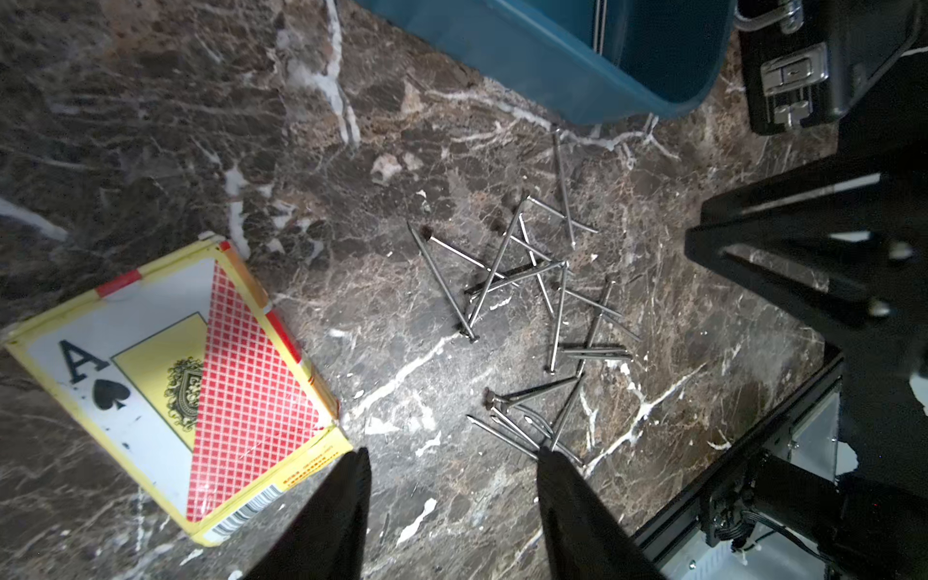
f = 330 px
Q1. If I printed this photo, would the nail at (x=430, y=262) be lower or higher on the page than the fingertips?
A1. Higher

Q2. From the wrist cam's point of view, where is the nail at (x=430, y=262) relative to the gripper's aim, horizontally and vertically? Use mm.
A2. left: 14; up: 15

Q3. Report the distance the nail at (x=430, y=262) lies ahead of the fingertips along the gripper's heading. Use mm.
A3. 105

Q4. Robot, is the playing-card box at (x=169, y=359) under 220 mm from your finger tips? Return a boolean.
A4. True

